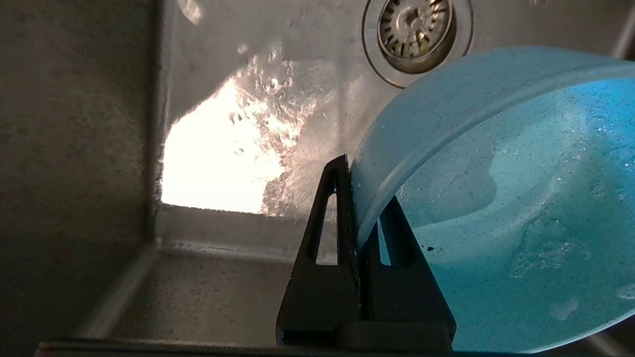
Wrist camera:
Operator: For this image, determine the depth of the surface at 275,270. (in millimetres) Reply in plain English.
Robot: Approximately 327 mm.
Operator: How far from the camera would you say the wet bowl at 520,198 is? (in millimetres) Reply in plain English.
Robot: That's 175 mm.
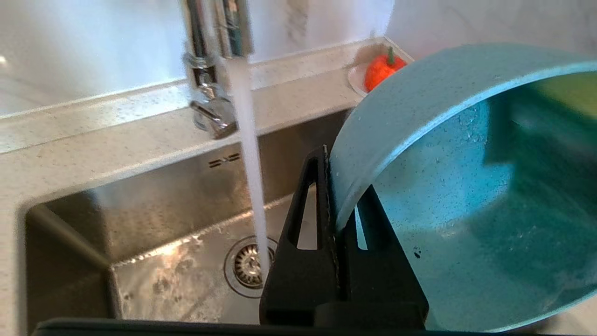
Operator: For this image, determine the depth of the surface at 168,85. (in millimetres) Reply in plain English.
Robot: Approximately 450 mm.
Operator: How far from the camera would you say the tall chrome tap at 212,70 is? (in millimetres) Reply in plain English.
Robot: That's 395 mm.
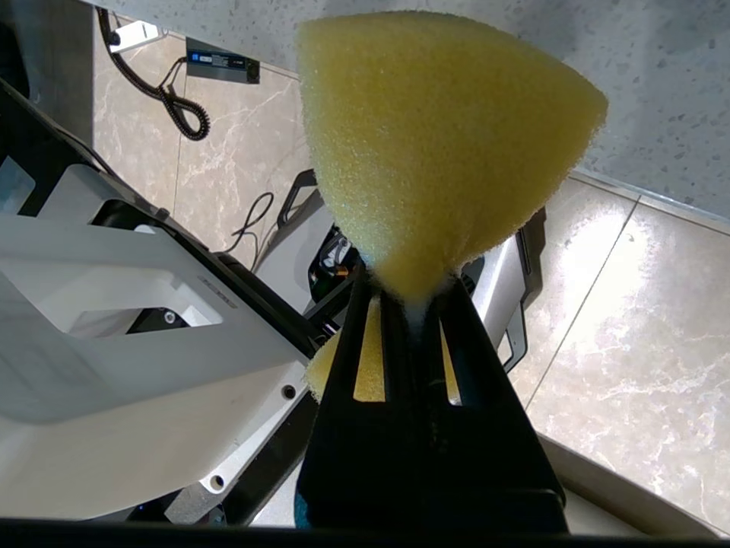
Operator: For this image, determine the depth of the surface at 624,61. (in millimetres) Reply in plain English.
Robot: Approximately 212 mm.
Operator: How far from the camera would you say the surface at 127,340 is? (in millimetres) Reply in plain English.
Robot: That's 240 mm.
